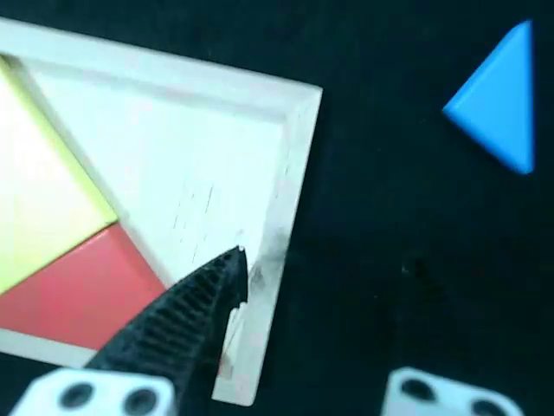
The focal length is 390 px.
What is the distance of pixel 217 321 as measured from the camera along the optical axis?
0.103 meters

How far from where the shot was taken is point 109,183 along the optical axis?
5.81 inches

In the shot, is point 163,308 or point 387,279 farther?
point 387,279

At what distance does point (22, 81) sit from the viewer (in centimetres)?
14.0

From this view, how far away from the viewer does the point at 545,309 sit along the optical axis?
0.157 metres

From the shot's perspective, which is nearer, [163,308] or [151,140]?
[163,308]

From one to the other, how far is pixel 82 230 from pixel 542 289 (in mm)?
179

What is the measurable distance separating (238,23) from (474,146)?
9.5 centimetres

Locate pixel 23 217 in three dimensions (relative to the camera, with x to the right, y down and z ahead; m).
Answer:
(-0.092, 0.006, 0.147)

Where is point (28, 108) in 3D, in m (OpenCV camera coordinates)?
(-0.085, -0.033, 0.139)

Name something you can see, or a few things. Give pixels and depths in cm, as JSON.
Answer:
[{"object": "blue triangle", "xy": [498, 96], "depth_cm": 13.5}]

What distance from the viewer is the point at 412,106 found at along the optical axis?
0.462 ft

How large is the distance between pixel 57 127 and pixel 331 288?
0.120m

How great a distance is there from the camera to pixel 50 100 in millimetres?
142

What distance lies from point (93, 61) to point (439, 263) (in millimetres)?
148

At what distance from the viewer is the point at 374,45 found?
5.36 inches

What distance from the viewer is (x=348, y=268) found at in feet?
0.511
